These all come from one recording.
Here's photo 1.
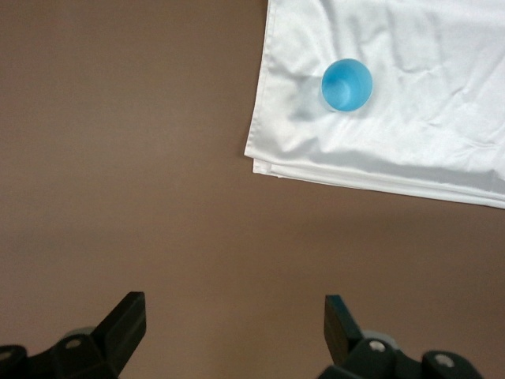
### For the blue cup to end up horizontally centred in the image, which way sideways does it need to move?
left

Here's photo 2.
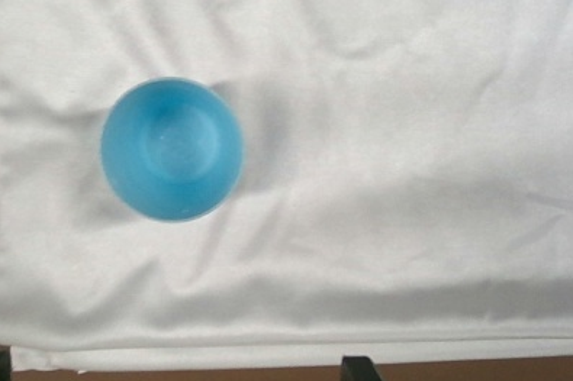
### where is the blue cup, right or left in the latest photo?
left

